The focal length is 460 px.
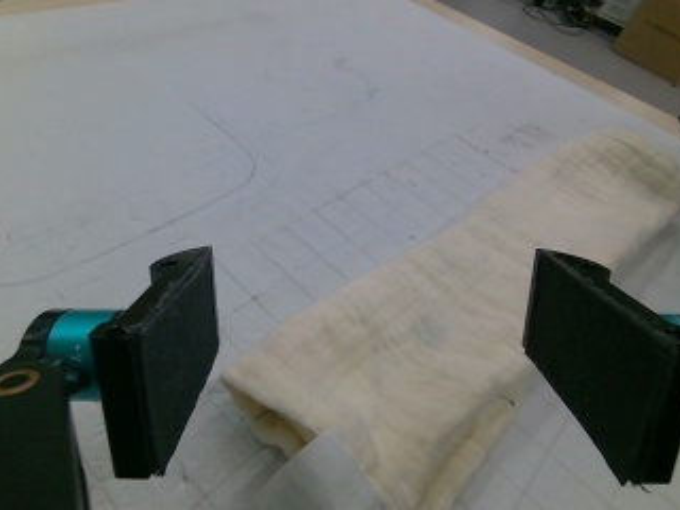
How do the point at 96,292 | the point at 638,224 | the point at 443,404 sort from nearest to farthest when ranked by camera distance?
the point at 443,404, the point at 96,292, the point at 638,224

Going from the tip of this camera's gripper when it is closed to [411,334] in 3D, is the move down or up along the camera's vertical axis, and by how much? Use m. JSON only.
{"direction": "down", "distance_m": 0.023}

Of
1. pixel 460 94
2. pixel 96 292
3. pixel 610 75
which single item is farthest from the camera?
pixel 610 75

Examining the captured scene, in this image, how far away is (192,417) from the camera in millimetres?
152

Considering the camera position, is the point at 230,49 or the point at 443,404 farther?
the point at 230,49

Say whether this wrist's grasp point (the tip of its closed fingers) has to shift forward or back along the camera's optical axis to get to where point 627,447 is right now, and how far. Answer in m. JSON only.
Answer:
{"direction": "back", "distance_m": 0.041}

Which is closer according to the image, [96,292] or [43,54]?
[96,292]

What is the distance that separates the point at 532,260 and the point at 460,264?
38mm

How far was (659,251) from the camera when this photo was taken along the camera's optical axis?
0.275m

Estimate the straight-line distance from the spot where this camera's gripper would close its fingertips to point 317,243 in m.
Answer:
0.108

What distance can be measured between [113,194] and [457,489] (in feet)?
0.623

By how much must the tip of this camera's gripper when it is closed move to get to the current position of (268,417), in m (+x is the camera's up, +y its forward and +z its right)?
(-0.044, 0.032, -0.029)

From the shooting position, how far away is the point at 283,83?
1.044 ft

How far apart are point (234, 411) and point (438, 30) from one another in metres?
0.425

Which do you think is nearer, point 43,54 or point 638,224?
point 638,224

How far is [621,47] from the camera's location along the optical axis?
8.816ft

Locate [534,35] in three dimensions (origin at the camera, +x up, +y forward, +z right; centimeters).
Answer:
(128.7, 271.6, 113.4)

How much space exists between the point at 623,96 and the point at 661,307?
32.6 centimetres

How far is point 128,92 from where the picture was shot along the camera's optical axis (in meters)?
0.273

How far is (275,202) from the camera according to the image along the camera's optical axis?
23.3 cm

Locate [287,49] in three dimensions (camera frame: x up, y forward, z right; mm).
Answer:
(159, 356, -41)

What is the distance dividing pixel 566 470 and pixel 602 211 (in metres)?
0.150

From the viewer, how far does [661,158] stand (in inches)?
11.37

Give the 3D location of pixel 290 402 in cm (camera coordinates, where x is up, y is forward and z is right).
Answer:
(-4.2, 13.1, -1.4)

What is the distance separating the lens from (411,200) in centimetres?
25.7

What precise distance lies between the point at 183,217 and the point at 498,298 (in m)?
0.144

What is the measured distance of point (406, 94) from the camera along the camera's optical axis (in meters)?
0.345
